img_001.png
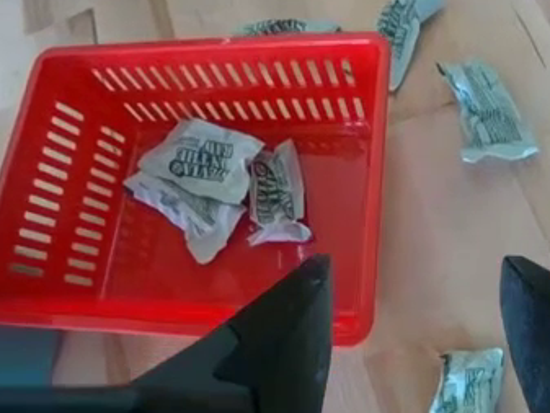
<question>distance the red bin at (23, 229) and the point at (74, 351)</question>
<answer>0.063 m.</answer>
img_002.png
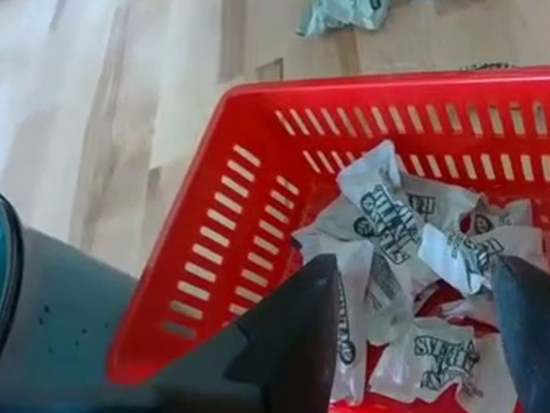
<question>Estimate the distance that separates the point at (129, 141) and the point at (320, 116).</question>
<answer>0.171 m.</answer>
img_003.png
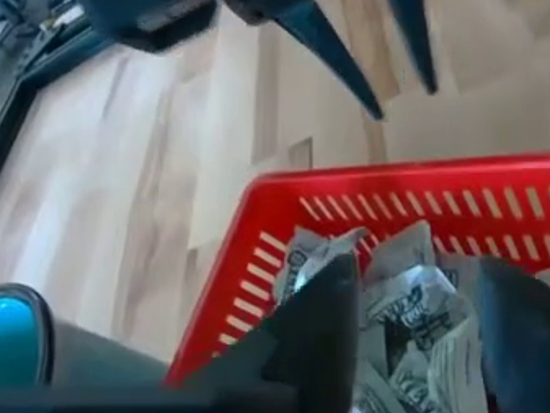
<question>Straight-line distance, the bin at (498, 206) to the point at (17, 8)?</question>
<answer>4.356 m.</answer>
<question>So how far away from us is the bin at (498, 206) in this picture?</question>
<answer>0.163 m.</answer>
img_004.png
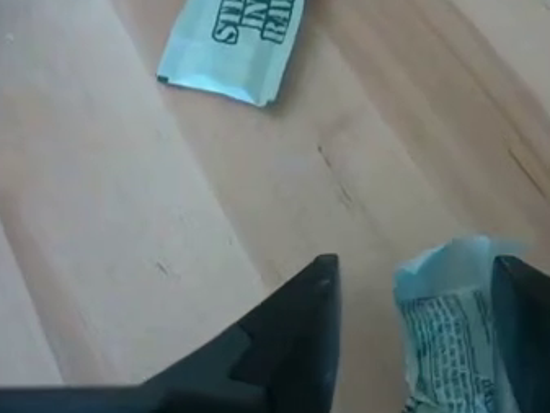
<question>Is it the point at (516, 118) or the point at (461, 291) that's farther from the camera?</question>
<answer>The point at (516, 118).</answer>
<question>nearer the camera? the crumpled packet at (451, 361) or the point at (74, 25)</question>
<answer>The crumpled packet at (451, 361).</answer>
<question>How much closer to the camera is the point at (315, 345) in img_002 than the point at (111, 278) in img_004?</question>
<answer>0.051 m.</answer>
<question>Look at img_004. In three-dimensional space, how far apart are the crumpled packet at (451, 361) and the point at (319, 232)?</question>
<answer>0.043 m.</answer>
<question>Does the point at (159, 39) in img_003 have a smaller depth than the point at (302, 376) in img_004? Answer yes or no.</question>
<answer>No.</answer>
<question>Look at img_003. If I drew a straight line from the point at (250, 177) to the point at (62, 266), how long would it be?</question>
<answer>0.164 m.</answer>
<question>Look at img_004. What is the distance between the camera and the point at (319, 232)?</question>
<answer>0.127 m.</answer>
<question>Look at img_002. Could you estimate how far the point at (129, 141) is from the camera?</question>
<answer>0.334 m.</answer>
